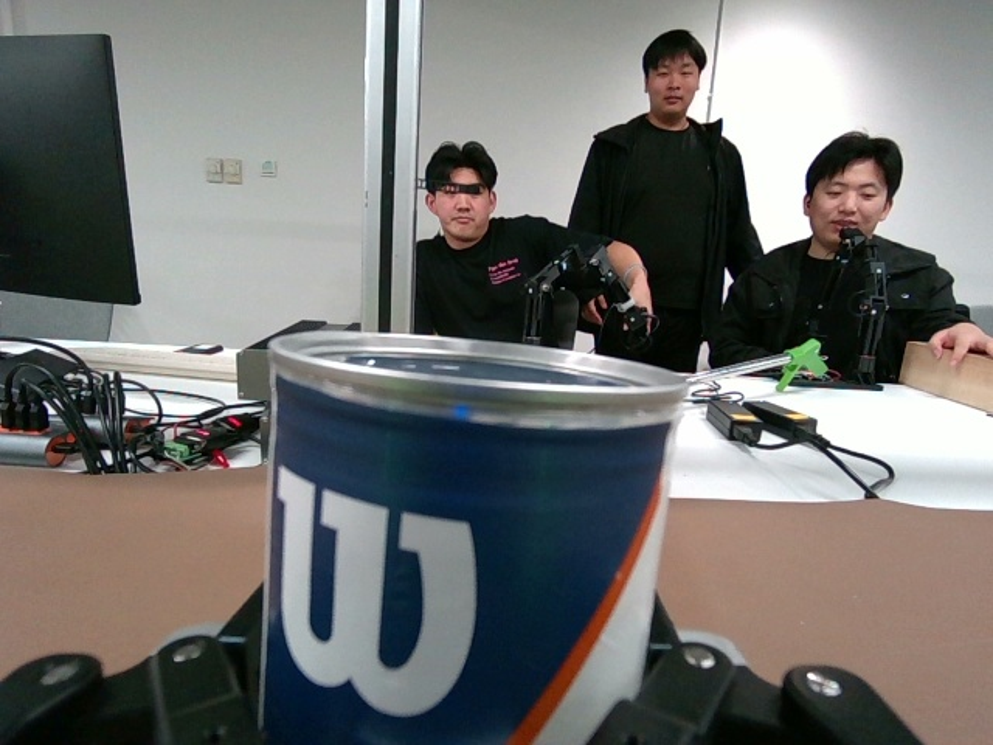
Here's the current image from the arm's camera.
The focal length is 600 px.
How should I move — left/right, up/down — so the gripper aims at the can near <467, 489> in mm? Answer in JSON. Count right and up as positive.
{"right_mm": 6, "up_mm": 55}
In this picture, how far from the camera is the can near <467, 489> in mm? Answer in JSON.
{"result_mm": 81}
